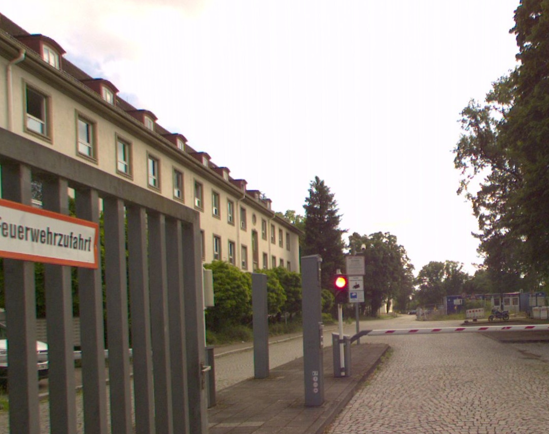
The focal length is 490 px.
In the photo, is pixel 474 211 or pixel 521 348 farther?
pixel 474 211

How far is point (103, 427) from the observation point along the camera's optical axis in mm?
2518

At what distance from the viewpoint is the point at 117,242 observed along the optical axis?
2.84 meters

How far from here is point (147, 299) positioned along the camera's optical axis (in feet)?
9.94

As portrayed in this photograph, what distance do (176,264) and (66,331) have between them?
105 cm

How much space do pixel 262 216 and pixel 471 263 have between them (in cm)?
2201

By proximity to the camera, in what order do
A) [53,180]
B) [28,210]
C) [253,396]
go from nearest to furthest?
[28,210]
[53,180]
[253,396]

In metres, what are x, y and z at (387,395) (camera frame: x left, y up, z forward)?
(-1.87, -2.97, 7.86)

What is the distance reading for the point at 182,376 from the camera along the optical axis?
3268mm

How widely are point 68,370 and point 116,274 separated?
0.57 metres

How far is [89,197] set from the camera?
268 cm

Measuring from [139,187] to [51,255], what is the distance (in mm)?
761

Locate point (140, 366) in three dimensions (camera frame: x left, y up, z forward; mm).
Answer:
(695, -812, 2869)

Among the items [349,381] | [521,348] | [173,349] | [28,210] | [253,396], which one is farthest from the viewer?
[521,348]

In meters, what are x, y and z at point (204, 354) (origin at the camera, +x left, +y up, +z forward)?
(0.44, -0.90, 3.40)

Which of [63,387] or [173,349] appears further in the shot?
[173,349]

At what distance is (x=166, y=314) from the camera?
3165 millimetres

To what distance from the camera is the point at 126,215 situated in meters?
2.90

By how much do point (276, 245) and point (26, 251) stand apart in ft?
178

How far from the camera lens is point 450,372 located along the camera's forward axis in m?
10.3

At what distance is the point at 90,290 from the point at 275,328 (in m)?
33.9

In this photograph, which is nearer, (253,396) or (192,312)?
(192,312)

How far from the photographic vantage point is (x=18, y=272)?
2252mm
